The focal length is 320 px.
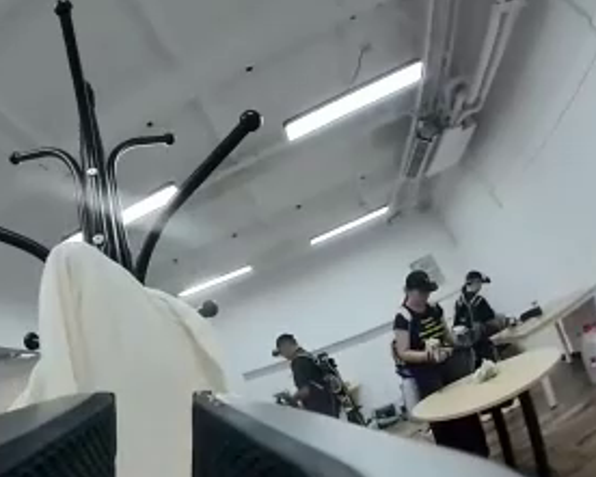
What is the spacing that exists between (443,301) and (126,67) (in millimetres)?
5702

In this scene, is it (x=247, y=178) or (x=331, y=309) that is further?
(x=331, y=309)

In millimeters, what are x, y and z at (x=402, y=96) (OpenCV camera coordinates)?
(1244, -1552, 3775)

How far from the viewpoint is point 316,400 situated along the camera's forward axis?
2873 mm

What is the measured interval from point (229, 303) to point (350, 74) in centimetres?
409.8

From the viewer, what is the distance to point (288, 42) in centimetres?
280.0

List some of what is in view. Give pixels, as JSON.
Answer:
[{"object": "round table", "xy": [510, 389]}]

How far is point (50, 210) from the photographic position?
113.80 inches

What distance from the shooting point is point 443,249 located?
601.6cm

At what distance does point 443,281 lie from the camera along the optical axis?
5879 millimetres

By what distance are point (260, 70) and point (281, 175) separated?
1.534 meters

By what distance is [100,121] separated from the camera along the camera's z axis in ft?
8.184

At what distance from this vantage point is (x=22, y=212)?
2.715 meters

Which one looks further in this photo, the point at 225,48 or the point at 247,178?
the point at 247,178

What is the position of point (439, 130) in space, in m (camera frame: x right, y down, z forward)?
(1.655, -1.182, 3.879)

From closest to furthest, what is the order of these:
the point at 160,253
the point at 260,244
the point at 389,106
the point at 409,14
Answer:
1. the point at 409,14
2. the point at 389,106
3. the point at 160,253
4. the point at 260,244

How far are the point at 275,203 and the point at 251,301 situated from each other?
78.31 inches

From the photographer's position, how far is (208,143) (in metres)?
3.340
